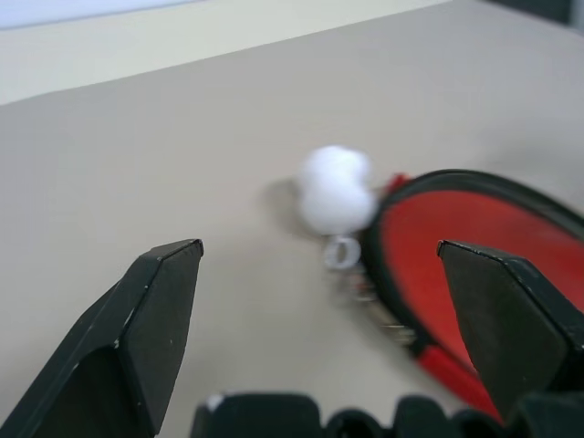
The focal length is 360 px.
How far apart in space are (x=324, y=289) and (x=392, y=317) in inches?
1.79

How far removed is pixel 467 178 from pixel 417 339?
15.6 centimetres

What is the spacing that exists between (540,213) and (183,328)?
0.945 ft

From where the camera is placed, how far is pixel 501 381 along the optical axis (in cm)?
7.4

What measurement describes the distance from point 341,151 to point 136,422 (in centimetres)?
21.8

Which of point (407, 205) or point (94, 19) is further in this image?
point (94, 19)

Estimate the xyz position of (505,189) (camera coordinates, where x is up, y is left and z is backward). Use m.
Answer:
(0.025, -0.170, -0.286)

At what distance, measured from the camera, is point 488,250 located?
3.44 inches

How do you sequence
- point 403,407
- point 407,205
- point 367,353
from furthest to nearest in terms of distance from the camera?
point 407,205, point 367,353, point 403,407

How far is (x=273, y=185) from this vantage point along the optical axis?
0.952 ft

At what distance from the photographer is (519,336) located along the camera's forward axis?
69 millimetres

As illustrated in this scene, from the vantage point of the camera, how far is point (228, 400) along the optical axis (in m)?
0.050

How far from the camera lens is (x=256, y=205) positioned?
0.274 metres

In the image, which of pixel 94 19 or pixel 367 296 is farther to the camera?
pixel 94 19

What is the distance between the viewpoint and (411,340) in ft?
0.635

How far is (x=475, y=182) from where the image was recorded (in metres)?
0.287

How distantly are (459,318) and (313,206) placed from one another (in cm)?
16.0

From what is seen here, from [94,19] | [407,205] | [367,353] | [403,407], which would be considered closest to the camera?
[403,407]

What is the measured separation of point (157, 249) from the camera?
0.294ft

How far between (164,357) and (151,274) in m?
0.017

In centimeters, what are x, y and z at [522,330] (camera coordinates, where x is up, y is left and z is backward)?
(-2.1, -4.4, -6.8)

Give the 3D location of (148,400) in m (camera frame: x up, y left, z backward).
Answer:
(-0.033, 0.026, -0.066)

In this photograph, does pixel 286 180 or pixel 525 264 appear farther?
pixel 286 180
